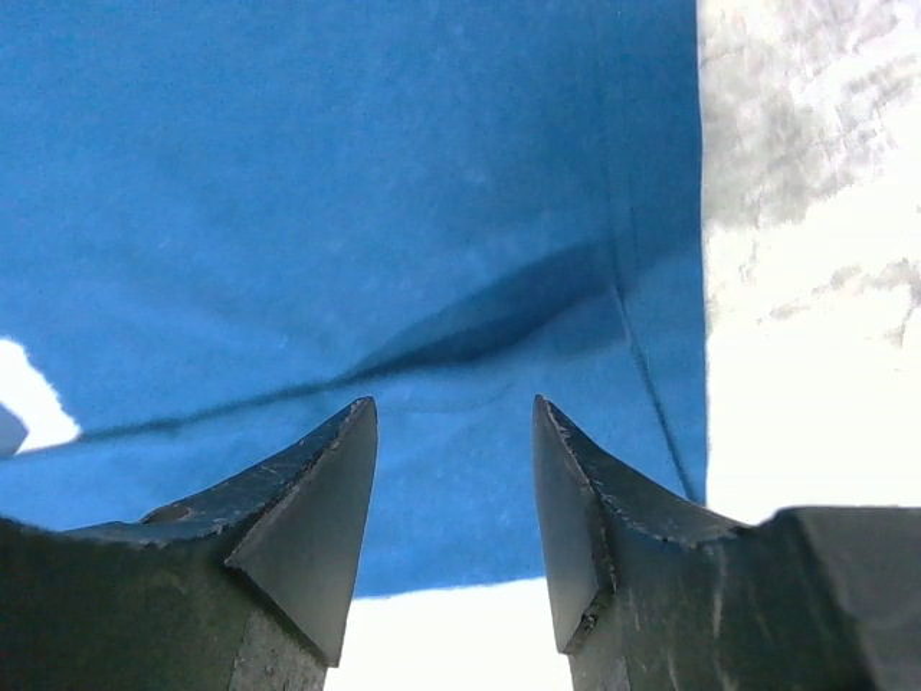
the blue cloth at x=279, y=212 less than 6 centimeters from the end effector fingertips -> nope
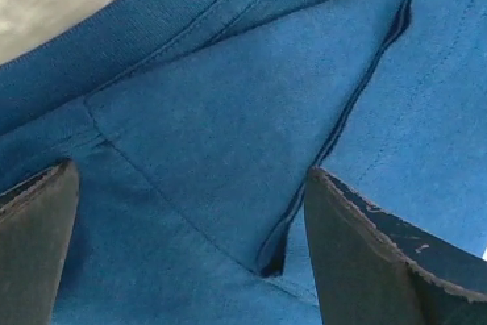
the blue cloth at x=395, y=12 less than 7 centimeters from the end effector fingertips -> nope
